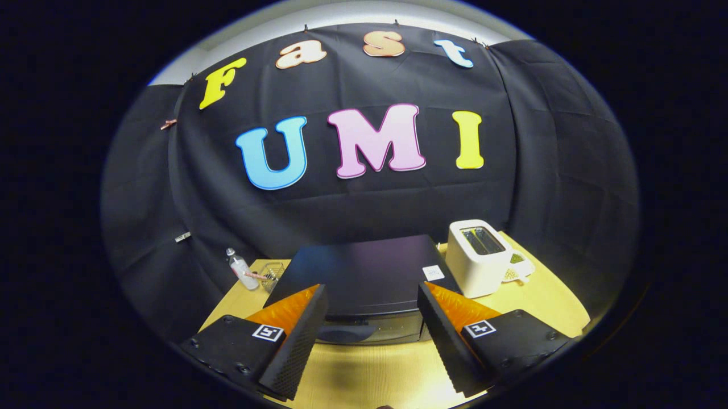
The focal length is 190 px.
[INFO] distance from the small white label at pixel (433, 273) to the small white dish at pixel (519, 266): 15.2 in
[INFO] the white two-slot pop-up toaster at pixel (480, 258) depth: 13.1 in
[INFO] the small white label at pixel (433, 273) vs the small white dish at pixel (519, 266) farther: the small white dish
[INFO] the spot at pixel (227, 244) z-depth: 27.6 in
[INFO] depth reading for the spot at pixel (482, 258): 13.0 in
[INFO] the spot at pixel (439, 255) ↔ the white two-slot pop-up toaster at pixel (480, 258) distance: 4.2 in
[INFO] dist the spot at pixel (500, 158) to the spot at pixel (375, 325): 37.0 in
